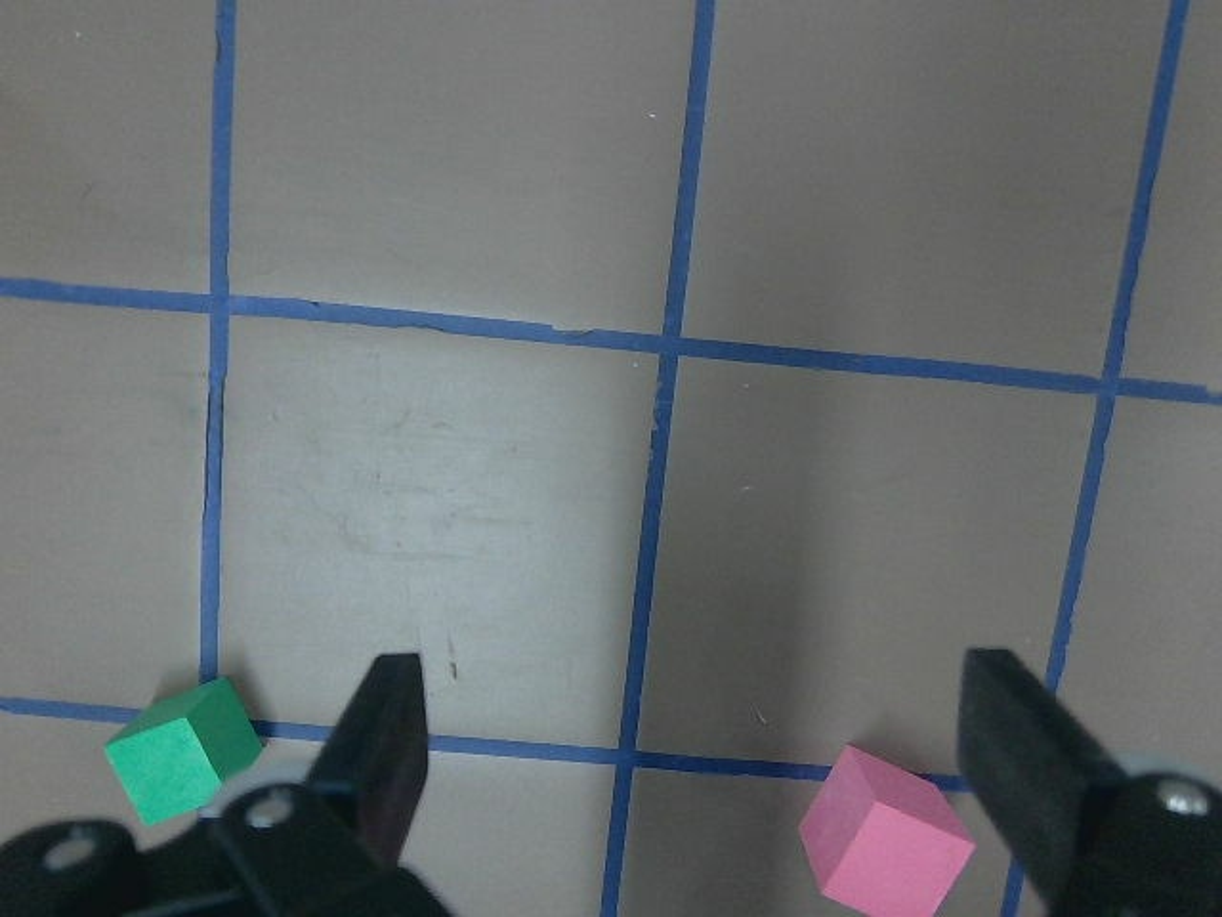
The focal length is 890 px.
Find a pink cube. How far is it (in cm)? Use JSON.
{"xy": [884, 835], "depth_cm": 46.1}
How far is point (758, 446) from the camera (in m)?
0.482
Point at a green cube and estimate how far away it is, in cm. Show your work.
Position in the image: (182, 749)
Endpoints: (161, 702), (210, 799)
Size in the image = √((210 - 161)² + (799 - 702)²) = 109 px
Physical size ≈ 5.9 cm
Distance = focal length × physical size / size in the image = 890 × 5.9 / 109 = 48.2 cm
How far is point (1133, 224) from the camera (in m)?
0.468
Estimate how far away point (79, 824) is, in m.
0.096
